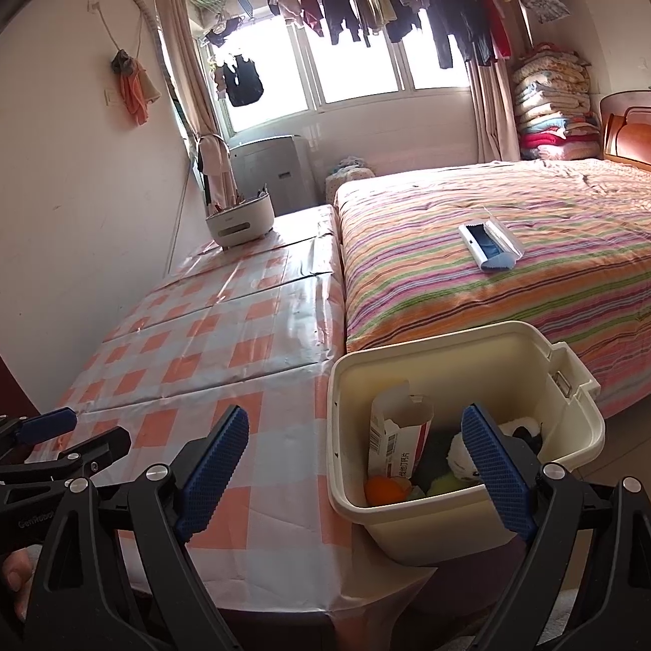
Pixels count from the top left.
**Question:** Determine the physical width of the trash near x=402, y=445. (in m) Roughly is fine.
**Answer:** 0.06 m

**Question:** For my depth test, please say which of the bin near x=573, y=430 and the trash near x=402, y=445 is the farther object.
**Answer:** the trash

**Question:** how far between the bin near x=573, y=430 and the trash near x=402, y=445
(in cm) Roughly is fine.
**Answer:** 17 cm

